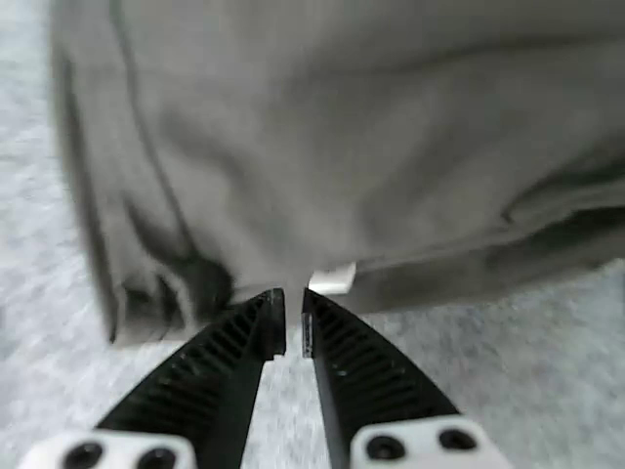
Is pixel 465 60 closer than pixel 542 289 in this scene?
Yes

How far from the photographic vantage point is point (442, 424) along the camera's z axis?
77mm

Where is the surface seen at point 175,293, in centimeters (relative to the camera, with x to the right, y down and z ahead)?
(-5.0, 2.5, 17.6)

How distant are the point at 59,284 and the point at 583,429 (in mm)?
238

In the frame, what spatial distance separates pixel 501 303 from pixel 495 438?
6.8 centimetres

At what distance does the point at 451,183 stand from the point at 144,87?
114 mm

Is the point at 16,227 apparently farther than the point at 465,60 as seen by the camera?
Yes

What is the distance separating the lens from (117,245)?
0.172m

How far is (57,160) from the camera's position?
17.1 cm

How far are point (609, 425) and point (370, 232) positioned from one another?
0.148 meters

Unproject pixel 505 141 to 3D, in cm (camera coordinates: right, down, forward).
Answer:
(7.1, -3.1, 15.6)

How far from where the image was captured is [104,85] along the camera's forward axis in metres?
0.157

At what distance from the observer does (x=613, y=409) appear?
0.197 meters

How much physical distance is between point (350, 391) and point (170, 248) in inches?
4.14

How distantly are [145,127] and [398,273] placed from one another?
0.355ft

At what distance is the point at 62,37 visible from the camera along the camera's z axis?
15.7 cm

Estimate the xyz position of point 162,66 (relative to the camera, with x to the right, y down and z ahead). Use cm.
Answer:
(-4.8, -5.6, 15.3)

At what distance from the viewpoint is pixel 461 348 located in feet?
0.617

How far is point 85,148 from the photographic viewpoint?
0.546 ft

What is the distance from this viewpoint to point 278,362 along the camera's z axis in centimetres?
19.0
